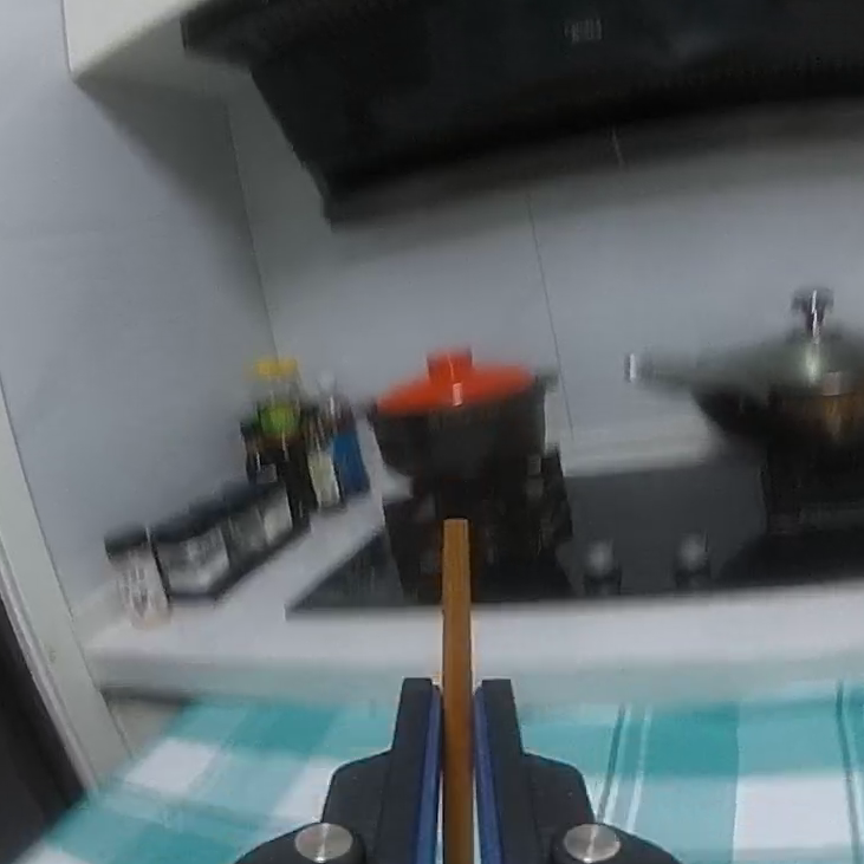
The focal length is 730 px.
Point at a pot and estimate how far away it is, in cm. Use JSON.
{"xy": [466, 421], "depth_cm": 78.5}
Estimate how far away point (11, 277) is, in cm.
69.3
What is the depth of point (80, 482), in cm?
79.1
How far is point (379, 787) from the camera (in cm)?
9.3
